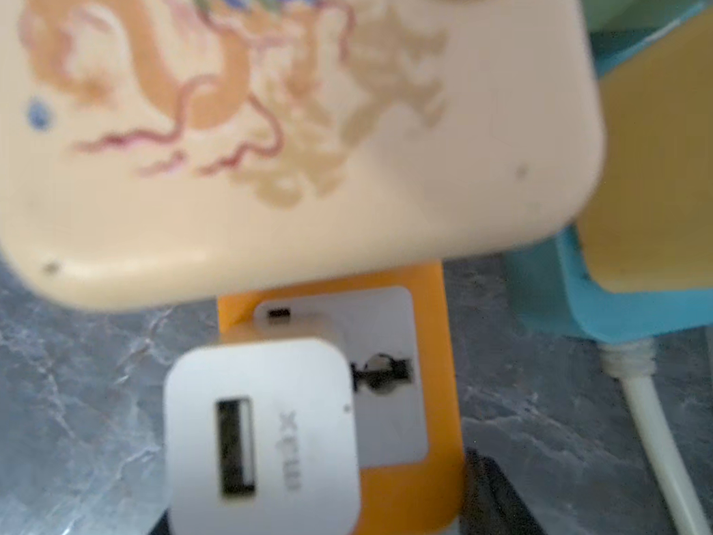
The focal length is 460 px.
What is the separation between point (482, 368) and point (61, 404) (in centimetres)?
11.0

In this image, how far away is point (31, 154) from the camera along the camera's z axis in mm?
42

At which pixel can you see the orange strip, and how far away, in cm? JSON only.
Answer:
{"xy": [397, 497], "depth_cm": 9.2}

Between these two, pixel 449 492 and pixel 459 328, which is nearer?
pixel 449 492

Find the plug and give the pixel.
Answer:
[259,454]

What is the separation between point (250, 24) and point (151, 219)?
0.020 meters

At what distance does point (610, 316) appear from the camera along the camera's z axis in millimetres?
103

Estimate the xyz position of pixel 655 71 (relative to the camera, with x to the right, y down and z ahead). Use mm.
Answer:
(48, -29, 74)

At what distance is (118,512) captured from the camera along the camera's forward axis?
0.382 ft

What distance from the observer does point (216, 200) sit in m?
0.044

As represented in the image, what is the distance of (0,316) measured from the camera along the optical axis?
115 millimetres

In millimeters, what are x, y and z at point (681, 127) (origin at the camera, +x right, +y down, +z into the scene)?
(50, -20, 72)

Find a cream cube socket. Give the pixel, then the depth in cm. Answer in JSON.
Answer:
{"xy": [284, 42], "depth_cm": 4.4}

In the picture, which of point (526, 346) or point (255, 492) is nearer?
point (255, 492)

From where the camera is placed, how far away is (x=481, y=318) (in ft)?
0.422

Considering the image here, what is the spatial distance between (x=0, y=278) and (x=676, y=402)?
0.185 metres

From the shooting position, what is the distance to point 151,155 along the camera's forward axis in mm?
43

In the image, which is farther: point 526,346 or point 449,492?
point 526,346

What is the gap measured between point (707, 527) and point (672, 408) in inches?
1.11

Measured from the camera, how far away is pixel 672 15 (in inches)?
3.52
